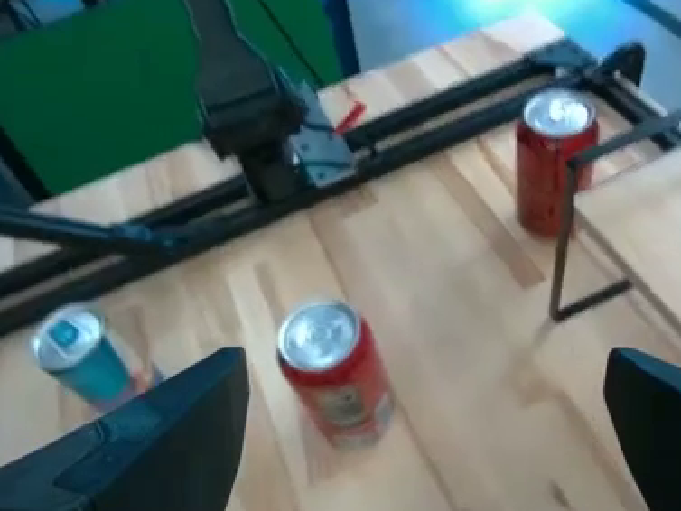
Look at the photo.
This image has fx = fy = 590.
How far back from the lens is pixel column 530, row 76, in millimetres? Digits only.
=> 676
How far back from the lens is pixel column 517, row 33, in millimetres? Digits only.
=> 748
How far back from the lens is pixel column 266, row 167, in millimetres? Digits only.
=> 594
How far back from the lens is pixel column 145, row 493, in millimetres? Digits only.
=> 69
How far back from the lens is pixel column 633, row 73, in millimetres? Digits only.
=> 643
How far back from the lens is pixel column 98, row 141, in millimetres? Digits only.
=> 1612
